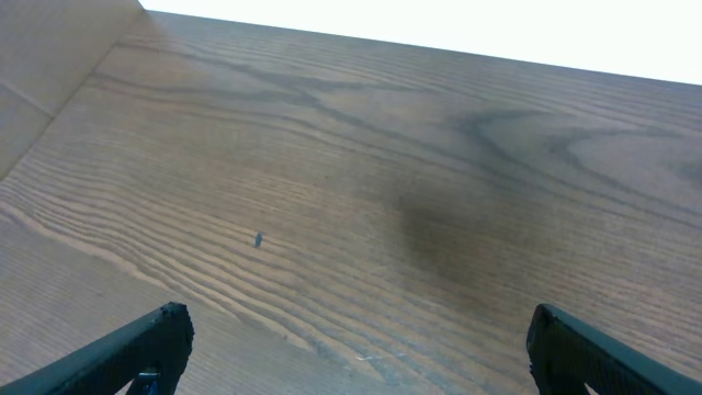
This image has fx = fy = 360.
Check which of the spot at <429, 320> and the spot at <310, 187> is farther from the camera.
It would be the spot at <310, 187>.
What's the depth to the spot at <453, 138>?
I'd estimate 35.9 cm.
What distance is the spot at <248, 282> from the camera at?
Roughly 33.0 cm from the viewpoint.
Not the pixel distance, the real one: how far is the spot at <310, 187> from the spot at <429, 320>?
Estimated: 16.9 cm.
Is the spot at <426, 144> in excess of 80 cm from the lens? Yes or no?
no
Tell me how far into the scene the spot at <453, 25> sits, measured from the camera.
Looks like 37.3 cm.
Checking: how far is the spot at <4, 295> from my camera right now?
About 36.7 cm from the camera.
